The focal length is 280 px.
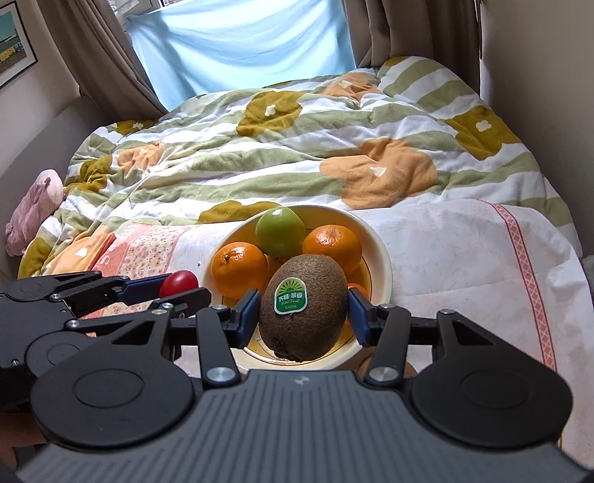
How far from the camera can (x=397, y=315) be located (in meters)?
0.092

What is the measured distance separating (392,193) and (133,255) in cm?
52.5

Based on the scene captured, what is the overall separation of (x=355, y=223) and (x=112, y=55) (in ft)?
5.157

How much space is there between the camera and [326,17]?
1.048 meters

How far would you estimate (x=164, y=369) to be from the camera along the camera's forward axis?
54mm

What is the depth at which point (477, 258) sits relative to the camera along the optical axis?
0.257m

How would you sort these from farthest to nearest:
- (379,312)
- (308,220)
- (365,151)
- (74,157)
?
1. (74,157)
2. (365,151)
3. (308,220)
4. (379,312)

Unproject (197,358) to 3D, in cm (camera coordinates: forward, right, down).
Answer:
(25.8, -11.0, 13.8)

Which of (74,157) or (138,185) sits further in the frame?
(74,157)

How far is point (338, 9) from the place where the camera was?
1.003 m

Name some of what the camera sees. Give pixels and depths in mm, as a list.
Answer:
- light blue cloth [241, 45]: 1178 mm
- kiwi [303, 307]: 118 mm
- pale sheet [464, 260]: 260 mm

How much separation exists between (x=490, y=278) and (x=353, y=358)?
0.547ft

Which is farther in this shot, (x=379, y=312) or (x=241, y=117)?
(x=241, y=117)

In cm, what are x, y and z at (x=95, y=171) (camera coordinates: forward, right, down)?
(93.4, -88.5, -25.2)

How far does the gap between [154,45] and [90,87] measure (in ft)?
1.528

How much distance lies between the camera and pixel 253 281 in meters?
0.265

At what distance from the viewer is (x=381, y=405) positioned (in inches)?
1.84

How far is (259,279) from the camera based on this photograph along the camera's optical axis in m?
0.269
